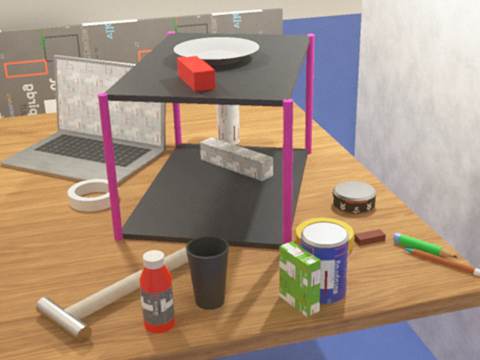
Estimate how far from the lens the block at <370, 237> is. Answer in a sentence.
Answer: It's roughly 125 centimeters from the lens.
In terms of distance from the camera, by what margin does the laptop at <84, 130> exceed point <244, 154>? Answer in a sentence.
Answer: The laptop at <84, 130> is 24 centimeters farther back.
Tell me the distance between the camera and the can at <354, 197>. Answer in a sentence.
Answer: The depth is 135 centimeters.
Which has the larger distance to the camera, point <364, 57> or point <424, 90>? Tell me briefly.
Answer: Point <364, 57>.
